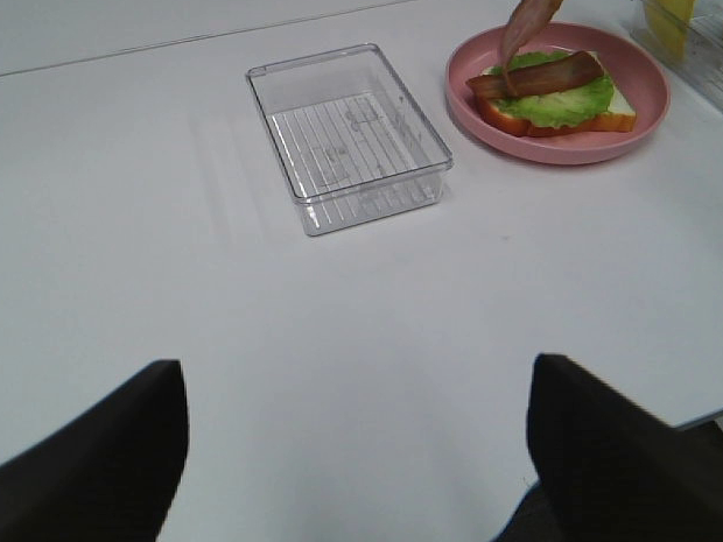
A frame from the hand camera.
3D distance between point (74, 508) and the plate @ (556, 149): 49 centimeters
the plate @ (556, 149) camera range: 49 centimeters
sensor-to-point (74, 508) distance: 8 centimeters
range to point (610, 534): 9 centimeters
